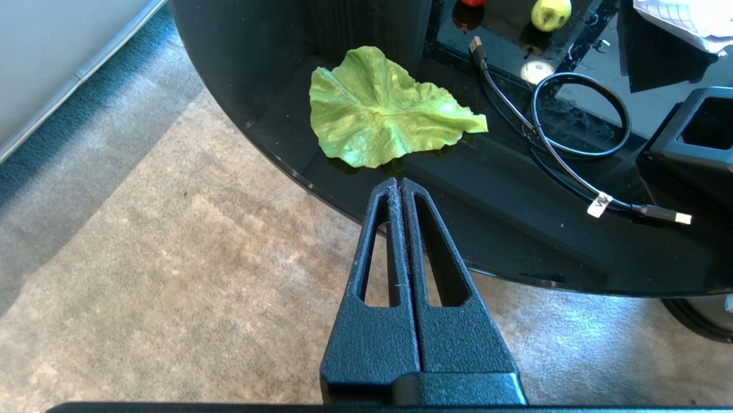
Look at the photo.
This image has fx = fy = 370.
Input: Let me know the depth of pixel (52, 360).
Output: 72.4 centimeters
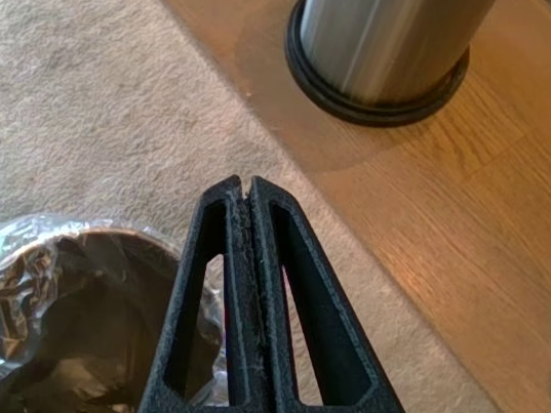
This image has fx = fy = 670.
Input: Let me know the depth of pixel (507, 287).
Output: 81.0 centimeters
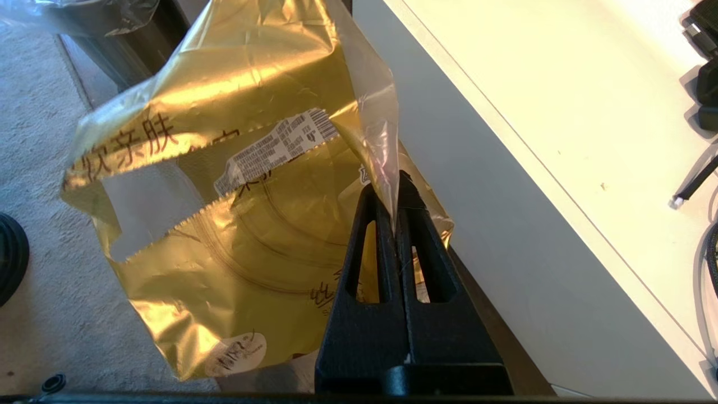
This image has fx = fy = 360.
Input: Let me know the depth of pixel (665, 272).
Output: 31.5 centimeters
